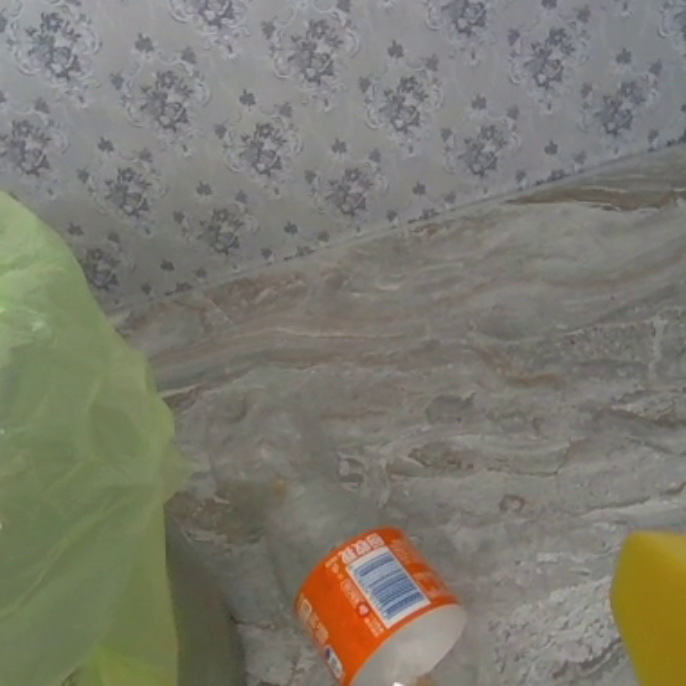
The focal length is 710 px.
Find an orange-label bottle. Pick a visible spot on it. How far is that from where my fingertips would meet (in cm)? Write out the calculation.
Where the fingertips would meet: pixel (271, 573), depth: about 9.3 cm
Orange-label bottle: pixel (375, 584), depth: about 32.8 cm
Ahead = object depth - fingertip depth = 32.8 - 9.3 = 23.5 cm
Right of the fingertips: about 5.1 cm
Down from the fingertips: about 9.4 cm
Distance = sqrt(ahead^2 + right^2 + down^2) = sqrt(23.5^2 + 5.1^2 + 9.4^2) = 25.8 cm
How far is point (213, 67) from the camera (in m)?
0.52
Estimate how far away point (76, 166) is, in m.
0.56
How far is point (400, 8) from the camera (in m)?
0.50
